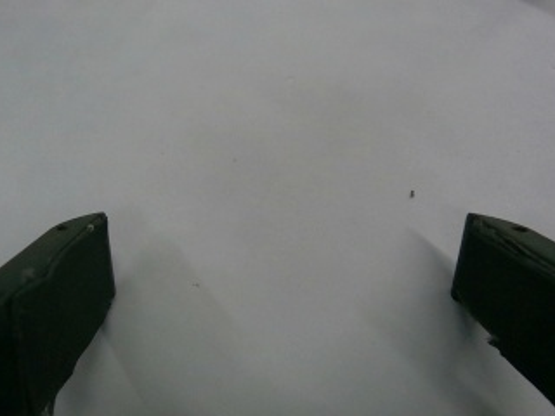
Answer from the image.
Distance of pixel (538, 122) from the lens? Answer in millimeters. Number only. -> 130
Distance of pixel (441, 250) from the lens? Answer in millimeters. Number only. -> 107
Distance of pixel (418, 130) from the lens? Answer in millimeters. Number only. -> 126
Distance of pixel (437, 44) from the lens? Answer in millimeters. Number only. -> 145
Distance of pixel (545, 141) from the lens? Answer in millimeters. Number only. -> 127
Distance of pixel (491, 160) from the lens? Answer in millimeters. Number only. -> 122
